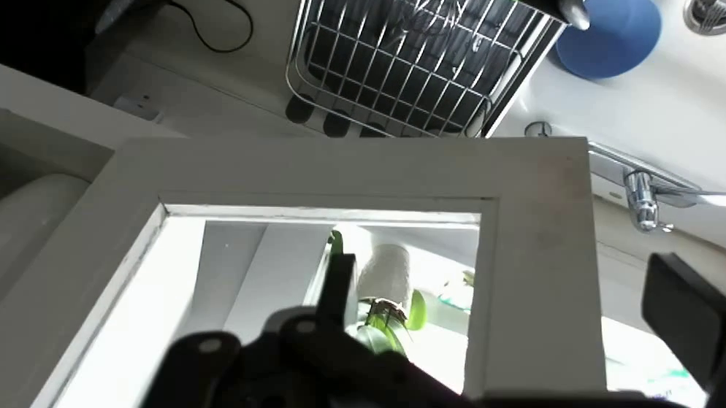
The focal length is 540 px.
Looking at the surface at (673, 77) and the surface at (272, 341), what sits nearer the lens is the surface at (272, 341).
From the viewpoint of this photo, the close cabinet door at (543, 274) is 0.255 metres away.
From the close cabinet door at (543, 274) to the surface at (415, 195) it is 0.085 metres.
